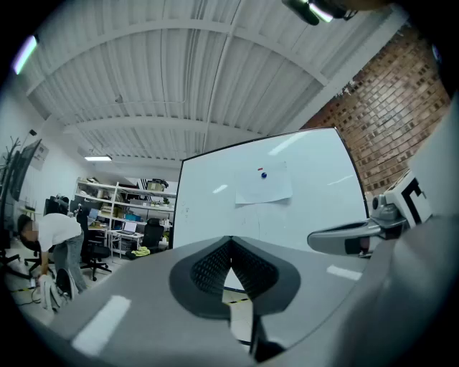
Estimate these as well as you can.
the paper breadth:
17.7 cm
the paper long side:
28.5 cm
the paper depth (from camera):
54.3 cm
